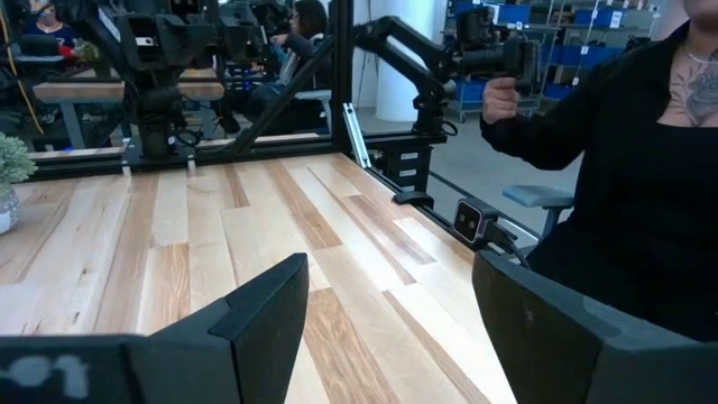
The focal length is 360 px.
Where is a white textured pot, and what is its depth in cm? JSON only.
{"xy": [8, 198], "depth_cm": 43.4}
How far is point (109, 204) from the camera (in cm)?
53.1
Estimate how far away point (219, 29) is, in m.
0.514
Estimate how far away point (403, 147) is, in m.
0.880
